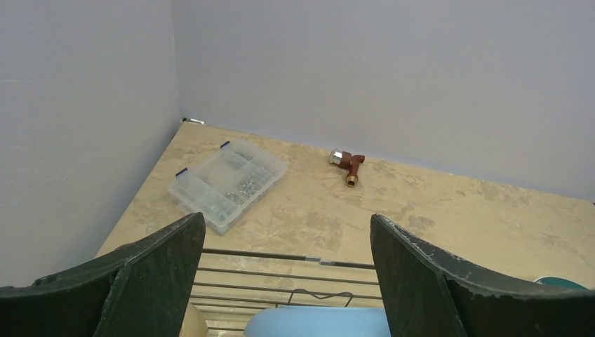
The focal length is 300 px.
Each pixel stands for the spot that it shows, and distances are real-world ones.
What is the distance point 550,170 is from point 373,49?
573 millimetres

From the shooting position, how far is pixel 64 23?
362 mm

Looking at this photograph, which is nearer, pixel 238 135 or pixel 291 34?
pixel 291 34

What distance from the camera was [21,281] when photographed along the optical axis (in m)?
0.369

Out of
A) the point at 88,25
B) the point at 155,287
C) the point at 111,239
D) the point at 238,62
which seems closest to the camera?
the point at 155,287

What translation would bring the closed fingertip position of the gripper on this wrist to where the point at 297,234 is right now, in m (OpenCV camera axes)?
(0.000, 0.095, 0.415)

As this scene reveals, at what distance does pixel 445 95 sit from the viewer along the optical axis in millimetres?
671

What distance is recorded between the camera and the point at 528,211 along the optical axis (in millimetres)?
736

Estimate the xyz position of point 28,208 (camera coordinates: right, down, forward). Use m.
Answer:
(-0.329, 0.046, 0.361)

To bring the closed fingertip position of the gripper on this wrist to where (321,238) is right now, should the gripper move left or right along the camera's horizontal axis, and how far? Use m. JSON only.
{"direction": "right", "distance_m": 0.046}

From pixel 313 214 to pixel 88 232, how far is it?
0.386 meters

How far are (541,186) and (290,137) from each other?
687mm

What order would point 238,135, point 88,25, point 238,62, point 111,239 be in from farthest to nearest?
1. point 238,135
2. point 238,62
3. point 111,239
4. point 88,25

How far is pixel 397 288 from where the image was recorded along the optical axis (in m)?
0.106

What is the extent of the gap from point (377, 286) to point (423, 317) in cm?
46.7

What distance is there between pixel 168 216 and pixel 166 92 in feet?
0.934

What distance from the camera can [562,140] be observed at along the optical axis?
0.717 metres

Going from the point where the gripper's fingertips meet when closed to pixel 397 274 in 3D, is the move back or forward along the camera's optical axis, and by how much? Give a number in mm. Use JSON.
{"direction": "back", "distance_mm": 42}

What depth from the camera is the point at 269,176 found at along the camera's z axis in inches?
24.15

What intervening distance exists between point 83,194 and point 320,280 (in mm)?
393

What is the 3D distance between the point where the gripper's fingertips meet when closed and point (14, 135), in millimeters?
358

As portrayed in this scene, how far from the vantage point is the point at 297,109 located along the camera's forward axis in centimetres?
72.3

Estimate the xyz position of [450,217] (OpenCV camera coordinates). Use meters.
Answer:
(0.332, 0.107, 0.669)

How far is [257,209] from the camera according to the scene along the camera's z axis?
1.933 ft

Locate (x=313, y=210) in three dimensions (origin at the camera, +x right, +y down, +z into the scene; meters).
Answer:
(0.024, 0.081, 0.613)

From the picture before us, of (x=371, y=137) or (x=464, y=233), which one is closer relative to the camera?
(x=464, y=233)

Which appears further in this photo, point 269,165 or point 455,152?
point 455,152
